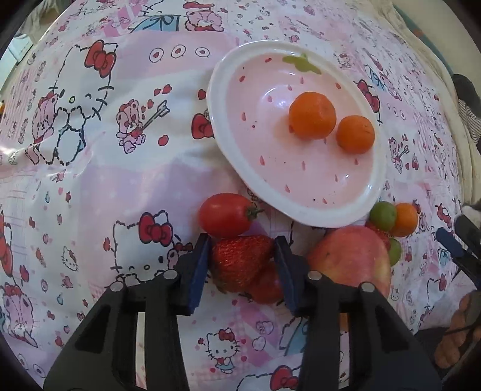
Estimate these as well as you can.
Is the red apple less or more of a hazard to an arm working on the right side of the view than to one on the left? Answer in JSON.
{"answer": "more"}
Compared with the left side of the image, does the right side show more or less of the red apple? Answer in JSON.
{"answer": "more"}
